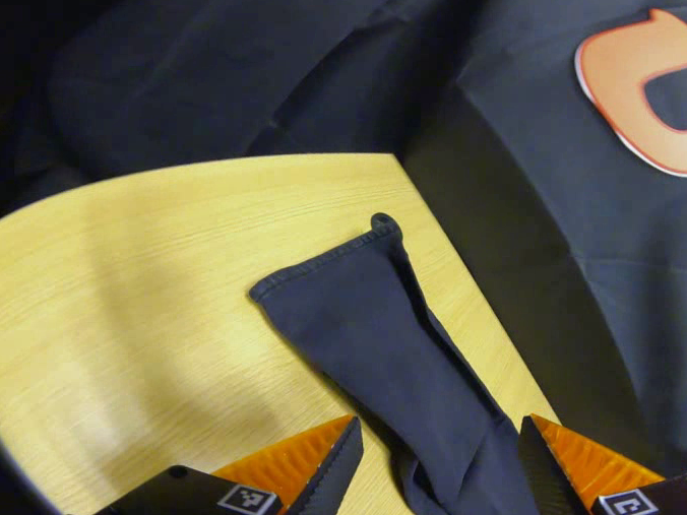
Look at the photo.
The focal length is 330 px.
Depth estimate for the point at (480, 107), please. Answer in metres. roughly 0.389 metres
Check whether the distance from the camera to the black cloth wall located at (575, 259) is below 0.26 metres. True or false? false
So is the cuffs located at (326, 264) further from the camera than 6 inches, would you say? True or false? true
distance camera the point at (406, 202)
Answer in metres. roughly 0.537 metres
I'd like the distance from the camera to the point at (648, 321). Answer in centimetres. roughly 29.9 centimetres
